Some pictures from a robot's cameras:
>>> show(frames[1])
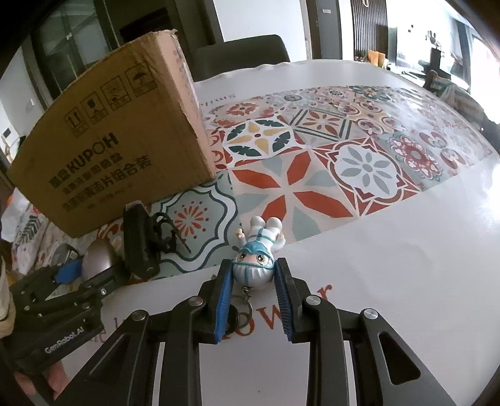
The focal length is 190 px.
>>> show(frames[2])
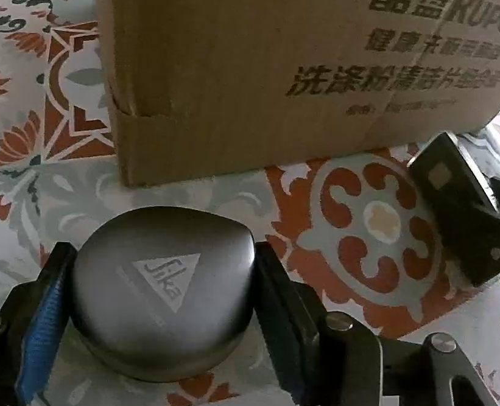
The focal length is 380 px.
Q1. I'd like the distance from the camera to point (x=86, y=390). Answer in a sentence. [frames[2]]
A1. In camera coordinates, point (x=86, y=390) has a depth of 0.099 m.

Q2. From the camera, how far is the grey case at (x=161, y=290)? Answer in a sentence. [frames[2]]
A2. The z-distance from the camera to the grey case at (x=161, y=290) is 0.094 m.

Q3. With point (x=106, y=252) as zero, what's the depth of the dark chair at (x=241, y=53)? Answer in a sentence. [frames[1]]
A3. From the viewpoint, the dark chair at (x=241, y=53) is farther than point (x=106, y=252) by approximately 0.420 m.

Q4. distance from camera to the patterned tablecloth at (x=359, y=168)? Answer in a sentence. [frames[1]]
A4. The z-distance from the camera to the patterned tablecloth at (x=359, y=168) is 0.167 m.

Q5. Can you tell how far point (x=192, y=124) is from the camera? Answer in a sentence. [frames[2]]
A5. Relative to the camera, point (x=192, y=124) sits at a depth of 0.111 m.

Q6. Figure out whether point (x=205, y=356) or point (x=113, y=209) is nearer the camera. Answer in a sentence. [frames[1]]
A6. Comparing point (x=113, y=209) with point (x=205, y=356), the nearer to the camera is point (x=205, y=356).

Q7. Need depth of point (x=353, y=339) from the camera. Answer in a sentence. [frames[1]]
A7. The camera's distance to point (x=353, y=339) comes out to 0.060 m.

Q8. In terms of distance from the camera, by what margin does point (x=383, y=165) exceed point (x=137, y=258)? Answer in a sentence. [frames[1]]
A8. Taking point (x=137, y=258) as the reference, point (x=383, y=165) is farther away by 0.043 m.

